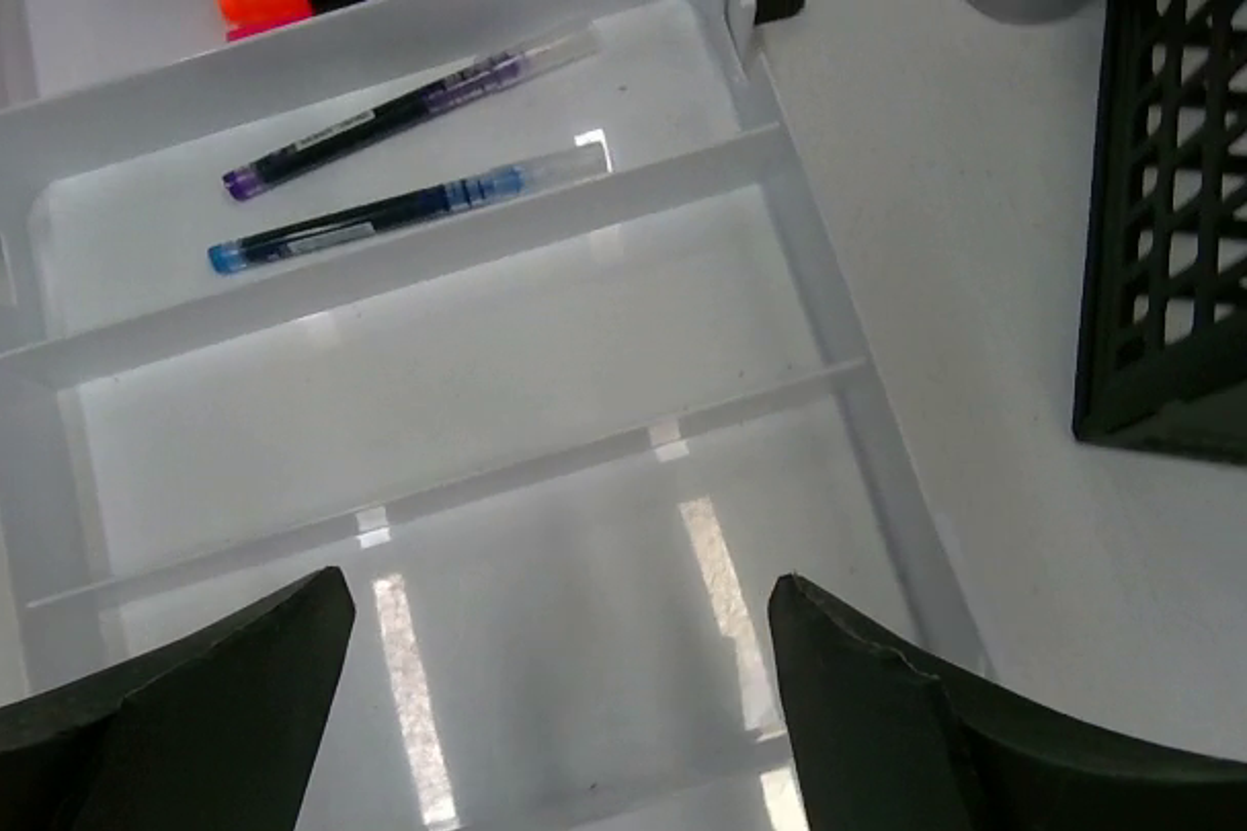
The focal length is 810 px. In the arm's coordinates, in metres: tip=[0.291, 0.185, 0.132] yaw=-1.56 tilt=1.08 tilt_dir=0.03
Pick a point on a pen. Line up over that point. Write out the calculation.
Pen: at (359, 216)
Spot straight below the gripper: (581, 622)
Error right in the image ≈ -0.080 m
Error up in the image ≈ 0.140 m
Image right, in the arm's axes = (cos(yaw), sin(yaw)) = (cos(-1.56), sin(-1.56)) = (0.011, -1.000)
Image up, in the arm's axes = (-sin(yaw), cos(yaw)) = (1.000, 0.011)
Move = error right × image right + error up × image up = -0.080 × (0.011, -1.000) + 0.140 × (1.000, 0.011) = (0.139, 0.082) m
Target = tip + move = (0.291, 0.185) + (0.139, 0.082) = (0.430, 0.267) m
Length of the move = √(0.139² + 0.082²) = 0.161 m
Lined up before the move (within 0.02 m)? 0.161 ≥ 0.02, so no
